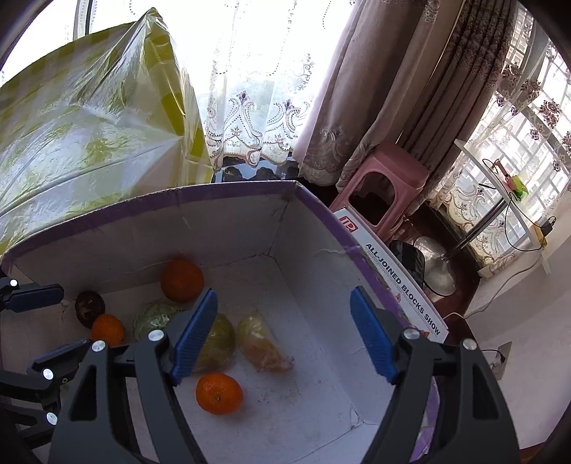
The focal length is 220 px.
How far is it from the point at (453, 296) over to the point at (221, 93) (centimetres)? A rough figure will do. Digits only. 168
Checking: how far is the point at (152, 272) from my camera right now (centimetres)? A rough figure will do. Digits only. 20
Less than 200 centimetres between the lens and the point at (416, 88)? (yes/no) yes
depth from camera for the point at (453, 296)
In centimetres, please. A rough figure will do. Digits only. 108
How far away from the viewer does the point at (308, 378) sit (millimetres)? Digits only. 187
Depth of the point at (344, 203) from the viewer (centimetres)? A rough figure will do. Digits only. 108
